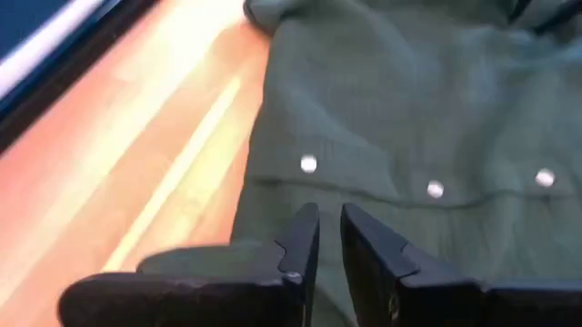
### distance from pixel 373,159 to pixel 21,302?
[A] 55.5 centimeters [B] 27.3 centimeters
[B] 27.3 centimeters

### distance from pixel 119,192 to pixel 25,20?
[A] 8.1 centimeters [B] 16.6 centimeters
[B] 16.6 centimeters

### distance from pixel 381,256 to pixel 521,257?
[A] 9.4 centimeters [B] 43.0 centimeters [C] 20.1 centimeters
[C] 20.1 centimeters

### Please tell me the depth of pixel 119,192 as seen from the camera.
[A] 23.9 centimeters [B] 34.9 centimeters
[A] 23.9 centimeters

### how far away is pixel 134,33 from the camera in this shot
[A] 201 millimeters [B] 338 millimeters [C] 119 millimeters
[B] 338 millimeters

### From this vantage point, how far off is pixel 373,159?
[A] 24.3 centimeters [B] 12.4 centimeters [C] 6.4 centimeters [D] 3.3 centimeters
[A] 24.3 centimeters

